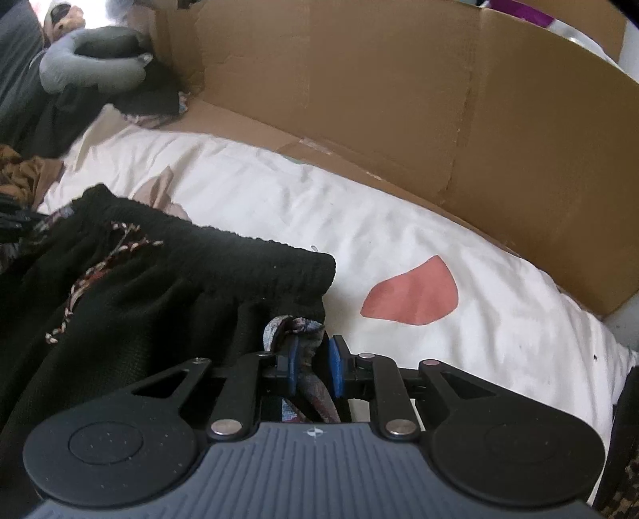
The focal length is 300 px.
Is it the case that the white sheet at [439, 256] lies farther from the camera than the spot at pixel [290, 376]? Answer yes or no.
Yes
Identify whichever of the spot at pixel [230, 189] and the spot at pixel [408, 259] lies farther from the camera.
The spot at pixel [230, 189]
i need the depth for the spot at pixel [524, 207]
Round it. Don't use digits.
Nine inches
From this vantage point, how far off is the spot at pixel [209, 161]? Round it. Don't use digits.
Thirteen inches
